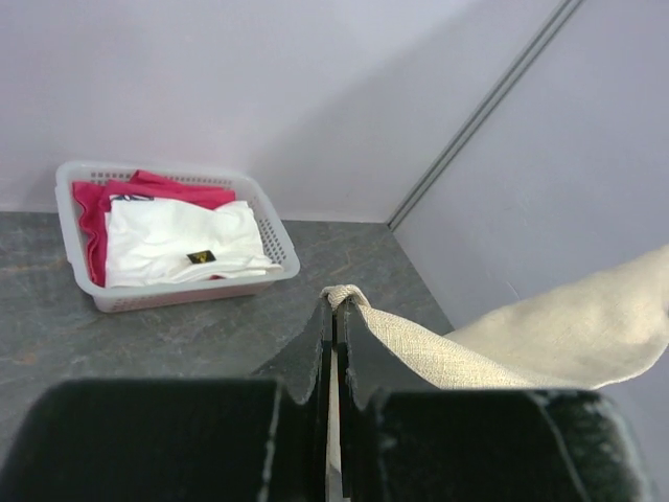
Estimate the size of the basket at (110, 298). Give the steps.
Physical size ≈ 35.6 cm
Opposite edges: (63, 240), (276, 213)
Size in pixels = √((276 - 63)² + (240 - 213)²) = 215 px
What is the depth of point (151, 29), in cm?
55.1
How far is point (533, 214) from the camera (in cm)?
90.0
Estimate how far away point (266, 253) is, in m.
0.780
